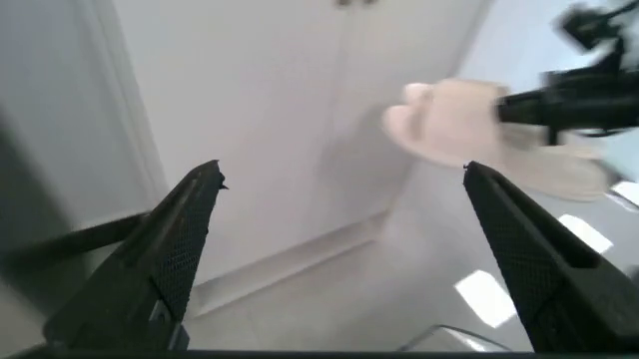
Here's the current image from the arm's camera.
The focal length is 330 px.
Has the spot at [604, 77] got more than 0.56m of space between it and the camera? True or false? False.
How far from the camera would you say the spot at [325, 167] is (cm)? Roughly 51.2cm.
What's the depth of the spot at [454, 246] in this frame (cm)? Roughly 88.4cm.
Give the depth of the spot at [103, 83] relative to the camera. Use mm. Roughly 260mm.
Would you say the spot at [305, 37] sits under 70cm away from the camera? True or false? True.
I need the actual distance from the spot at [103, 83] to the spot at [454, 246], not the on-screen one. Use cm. Roughly 86.6cm.
